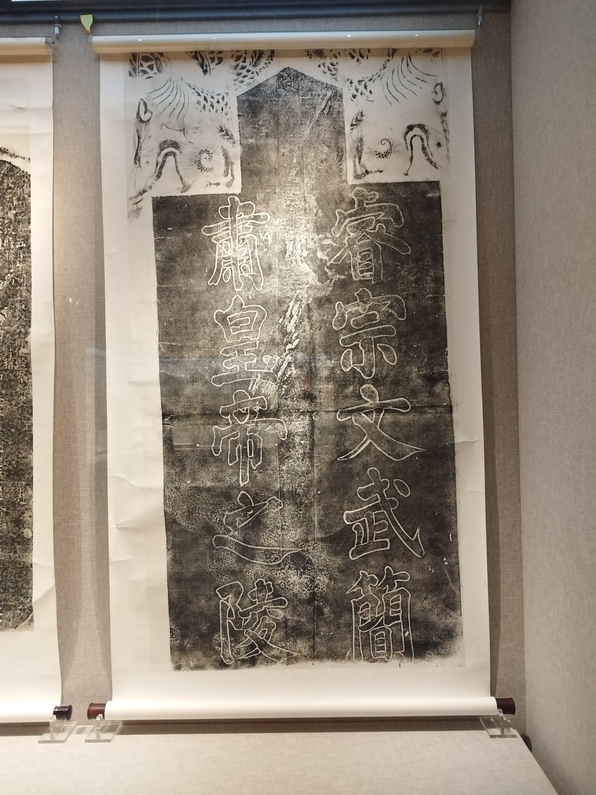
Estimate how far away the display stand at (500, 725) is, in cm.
172.0
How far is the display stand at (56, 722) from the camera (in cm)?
173.6
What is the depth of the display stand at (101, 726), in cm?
173.4
